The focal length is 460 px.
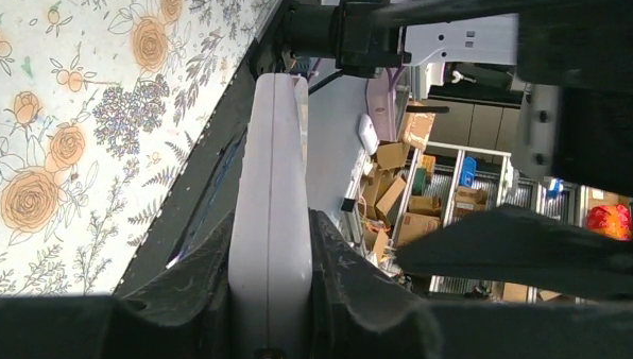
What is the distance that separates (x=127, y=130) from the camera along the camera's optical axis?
33.7 cm

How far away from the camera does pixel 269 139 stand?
0.131 m

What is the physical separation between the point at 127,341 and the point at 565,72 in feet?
0.623

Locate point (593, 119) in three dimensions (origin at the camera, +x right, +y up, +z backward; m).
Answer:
(0.116, 0.025, -0.197)

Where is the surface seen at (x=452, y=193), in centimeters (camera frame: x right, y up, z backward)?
(123.3, -12.8, -425.9)

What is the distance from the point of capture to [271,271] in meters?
0.086

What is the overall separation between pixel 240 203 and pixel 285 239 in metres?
0.017

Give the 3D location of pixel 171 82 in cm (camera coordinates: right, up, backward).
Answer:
(-12.3, 8.2, -37.6)

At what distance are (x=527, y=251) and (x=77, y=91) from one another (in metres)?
0.273

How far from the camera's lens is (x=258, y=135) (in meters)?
0.134

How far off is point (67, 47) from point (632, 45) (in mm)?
291

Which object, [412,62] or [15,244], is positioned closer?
[15,244]

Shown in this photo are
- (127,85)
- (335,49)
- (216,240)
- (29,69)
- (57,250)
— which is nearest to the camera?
(216,240)

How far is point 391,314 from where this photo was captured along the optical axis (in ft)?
0.224

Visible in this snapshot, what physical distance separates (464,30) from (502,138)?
4.055m

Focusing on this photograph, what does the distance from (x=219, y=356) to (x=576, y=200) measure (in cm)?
452.9

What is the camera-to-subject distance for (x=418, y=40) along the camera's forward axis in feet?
1.622

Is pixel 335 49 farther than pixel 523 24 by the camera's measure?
Yes

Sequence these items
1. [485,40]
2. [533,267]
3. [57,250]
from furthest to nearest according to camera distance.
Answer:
[485,40], [57,250], [533,267]

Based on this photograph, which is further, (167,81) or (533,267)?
(167,81)

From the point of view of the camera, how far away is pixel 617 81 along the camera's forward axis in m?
0.170

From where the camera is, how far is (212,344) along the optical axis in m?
0.075

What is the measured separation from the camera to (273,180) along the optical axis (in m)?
0.111
